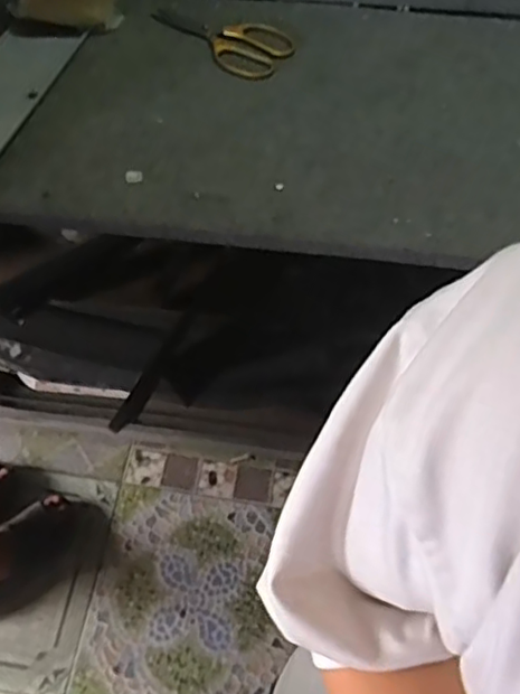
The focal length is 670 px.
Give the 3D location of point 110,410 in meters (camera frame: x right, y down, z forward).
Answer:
(-0.318, 0.120, 1.416)

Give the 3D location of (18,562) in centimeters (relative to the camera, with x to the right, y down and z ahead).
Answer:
(-46.3, 39.6, 131.7)

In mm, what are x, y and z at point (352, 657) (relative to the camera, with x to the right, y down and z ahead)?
(39, 130, 308)

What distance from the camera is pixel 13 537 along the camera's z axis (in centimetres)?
131.8

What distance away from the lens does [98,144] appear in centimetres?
71.0

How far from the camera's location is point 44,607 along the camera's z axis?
1.33 meters

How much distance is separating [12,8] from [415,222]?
580 millimetres

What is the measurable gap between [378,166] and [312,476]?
0.49 m

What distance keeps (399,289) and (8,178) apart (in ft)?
1.86

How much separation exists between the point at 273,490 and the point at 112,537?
34.4 centimetres

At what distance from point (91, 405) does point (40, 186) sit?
2.591 feet

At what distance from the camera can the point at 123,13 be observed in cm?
82.1

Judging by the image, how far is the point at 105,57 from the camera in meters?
0.79

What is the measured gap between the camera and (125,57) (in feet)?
2.58

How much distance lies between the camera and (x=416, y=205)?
0.66 m

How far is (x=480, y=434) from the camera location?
184 mm

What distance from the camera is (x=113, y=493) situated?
143.2 centimetres
